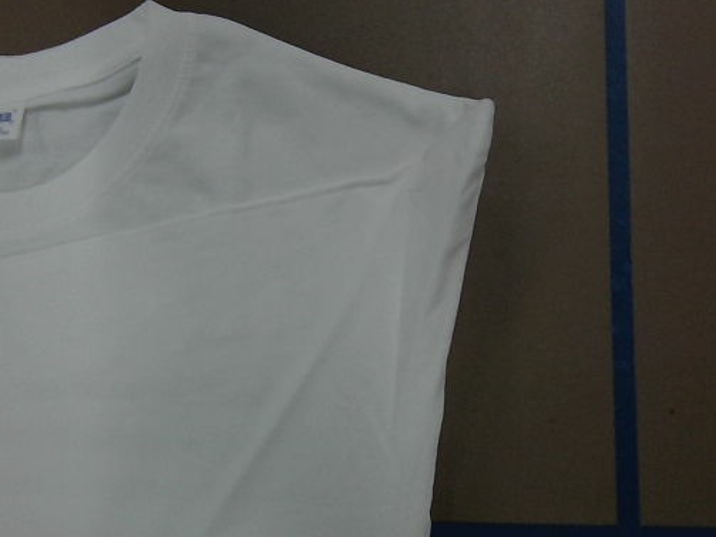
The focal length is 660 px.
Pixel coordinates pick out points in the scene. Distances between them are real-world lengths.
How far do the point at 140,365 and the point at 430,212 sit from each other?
16.0cm

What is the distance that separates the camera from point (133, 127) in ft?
1.101

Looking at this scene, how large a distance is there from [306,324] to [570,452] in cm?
13.7

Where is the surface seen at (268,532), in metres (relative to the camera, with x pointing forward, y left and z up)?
(0.306, 0.042, -0.122)

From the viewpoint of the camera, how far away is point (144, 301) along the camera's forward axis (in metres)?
0.325

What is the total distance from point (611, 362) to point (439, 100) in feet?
0.493

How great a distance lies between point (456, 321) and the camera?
0.318 meters

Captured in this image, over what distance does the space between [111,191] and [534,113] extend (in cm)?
21.6

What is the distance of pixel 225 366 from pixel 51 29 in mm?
203

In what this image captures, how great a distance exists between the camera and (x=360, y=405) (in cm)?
30.7

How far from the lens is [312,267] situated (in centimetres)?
32.1

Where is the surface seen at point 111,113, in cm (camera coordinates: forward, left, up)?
(33.8, 12.8, 8.0)

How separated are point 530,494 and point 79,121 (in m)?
0.290

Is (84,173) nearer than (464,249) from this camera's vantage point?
No

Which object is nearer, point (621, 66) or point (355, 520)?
point (355, 520)

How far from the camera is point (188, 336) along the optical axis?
321mm

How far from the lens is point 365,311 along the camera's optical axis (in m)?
0.313

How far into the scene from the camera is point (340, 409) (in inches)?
12.15

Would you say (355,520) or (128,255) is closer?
(355,520)

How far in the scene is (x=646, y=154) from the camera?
0.320 meters

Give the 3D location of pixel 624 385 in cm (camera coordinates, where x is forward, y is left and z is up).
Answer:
(31.0, -12.4, -5.4)
